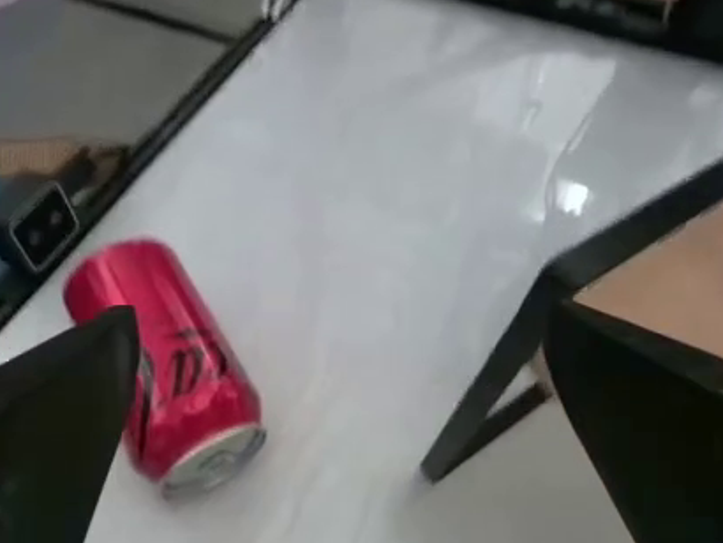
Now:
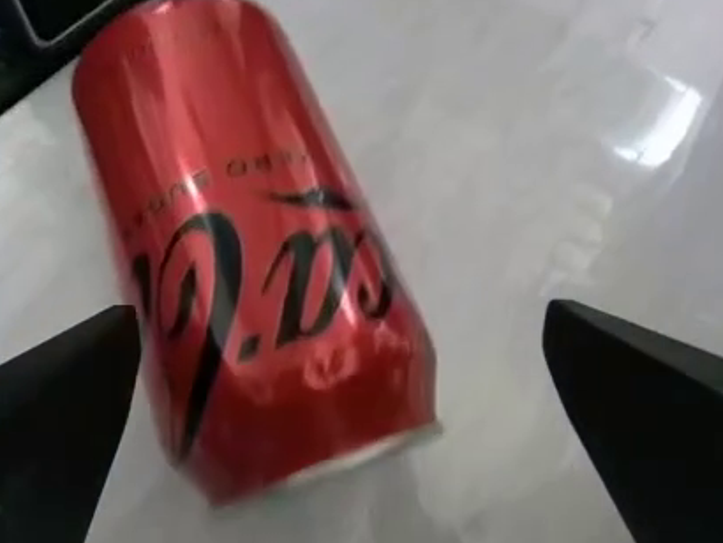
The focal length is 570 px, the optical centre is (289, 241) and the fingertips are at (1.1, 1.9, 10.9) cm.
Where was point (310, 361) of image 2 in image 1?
[187, 402]
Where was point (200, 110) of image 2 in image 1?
[129, 301]
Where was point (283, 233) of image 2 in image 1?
[171, 351]
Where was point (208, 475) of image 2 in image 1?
[151, 468]
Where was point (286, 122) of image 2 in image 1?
[173, 297]
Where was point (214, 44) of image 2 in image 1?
[134, 266]
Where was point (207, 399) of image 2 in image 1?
[146, 430]
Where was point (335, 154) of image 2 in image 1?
[199, 307]
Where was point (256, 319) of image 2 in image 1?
[163, 388]
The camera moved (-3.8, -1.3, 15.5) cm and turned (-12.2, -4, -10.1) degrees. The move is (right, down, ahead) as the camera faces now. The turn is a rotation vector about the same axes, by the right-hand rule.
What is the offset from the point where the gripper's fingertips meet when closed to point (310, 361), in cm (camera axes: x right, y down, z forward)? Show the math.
In image 1: (187, 402)
Lens distortion: small
Without the rotation = (187, 402) rotated by (12.2, 4, 10.1) degrees = (215, 260)
Disparity in y = 260 - 361 = -101 px
Pixels from centre = 260 - 241 = 19 px
Depth = (focal length * move down - pixels from centre * move ahead) / disparity = (570 * (-1.3) - 19 * 15.5) / (-101) = (-741 - 294.5) / (-101) = -1035.5 / (-101) = 10.3 cm
Right of the camera = (x - centre x) * depth / focal length = (310 - 289) * 10.3 / 570 = 0.4 cm
Down from the camera = (y - centre y) * depth / focal length = (361 - 241) * 10.3 / 570 = 2.2 cm
Offset = (right, down, depth) - fingertips = (0.4, 2.2, 10.3) - (1.1, 1.9, 10.9) = (-0.7, 0.3, -0.6) cm
Between the fingers? yes
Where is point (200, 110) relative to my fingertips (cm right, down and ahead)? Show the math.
In image 1: (129, 301)
Lens distortion: small
Without the rotation = (129, 301) rotated by (12.2, 4, 10.1) degrees = (173, 154)
Disparity in y = 154 - 110 = 44 px
Pixels from centre = 154 - 241 = -87 px
Depth = (focal length * move down - pixels from centre * move ahead) / disparity = (570 * (-1.3) - (-87) * 15.5) / 44 = (-741 - (-1348.5)) / 44 = 607.5 / 44 = 13.8 cm
Right of the camera = (x - centre x) * depth / focal length = (200 - 289) * 13.8 / 570 = -2.2 cm
Down from the camera = (y - centre y) * depth / focal length = (110 - 241) * 13.8 / 570 = -3.2 cm
Offset = (right, down, depth) - fingertips = (-2.2, -3.2, 13.8) - (1.1, 1.9, 10.9) = (-3.3, -5.1, 2.9) cm
Between the fingers? no
